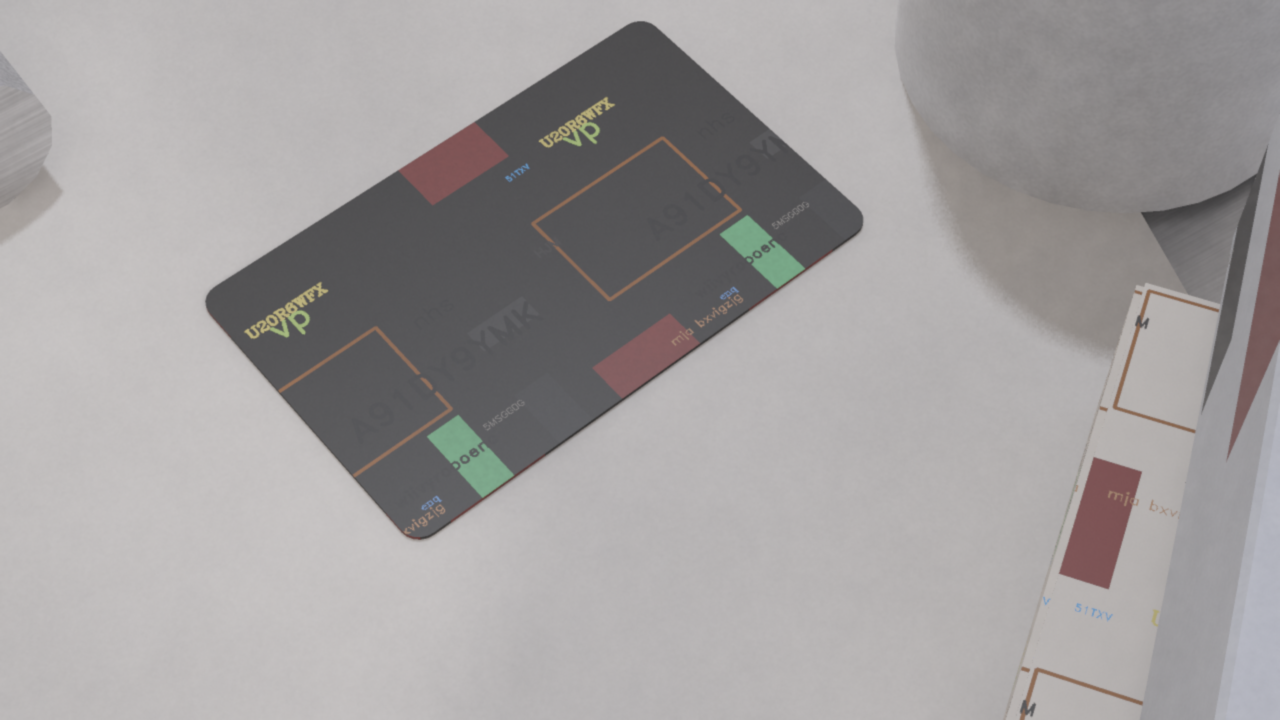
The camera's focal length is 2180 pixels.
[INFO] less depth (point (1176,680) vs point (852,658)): Point (1176,680).
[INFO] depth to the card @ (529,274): 32 centimetres.
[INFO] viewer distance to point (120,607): 30 centimetres.
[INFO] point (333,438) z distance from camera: 31 centimetres.
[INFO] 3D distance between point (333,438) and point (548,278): 4 centimetres.
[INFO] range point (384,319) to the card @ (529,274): 2 centimetres.
